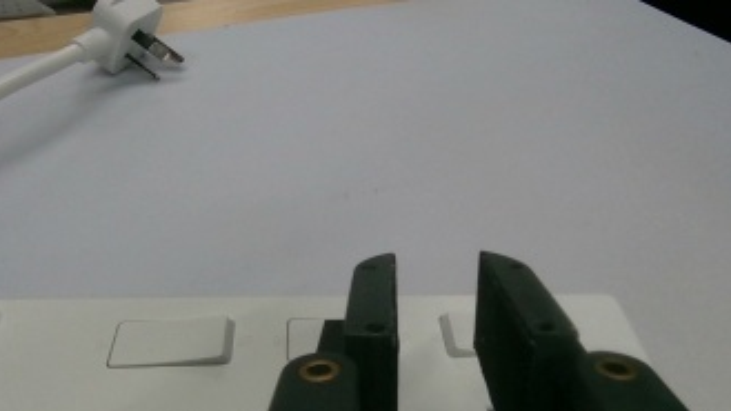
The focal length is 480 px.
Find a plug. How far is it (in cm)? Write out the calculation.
Location: (121, 38)
Endpoints: (76, 39), (161, 39)
Apparent size = 161 - 76 = 85 px
Real size ≈ 3.9 cm
Distance from the camera = focal length × real size / apparent size = 480 × 3.9 / 85 = 22.0 cm
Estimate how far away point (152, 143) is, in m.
0.218
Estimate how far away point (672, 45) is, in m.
0.395
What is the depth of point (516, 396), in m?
0.080
